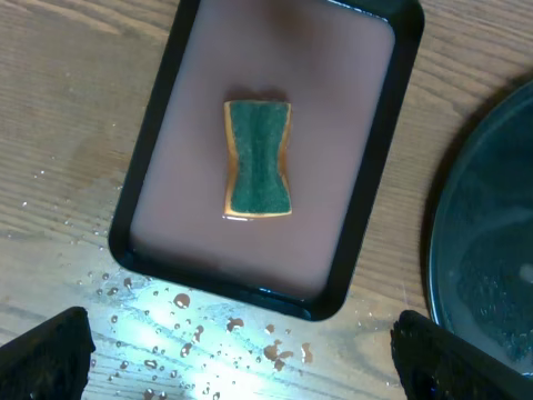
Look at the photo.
The black tray near (245, 293) sits 8.6 in from the gripper's fingertips.
The green sponge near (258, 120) sits 8.4 in from the gripper's fingertips.
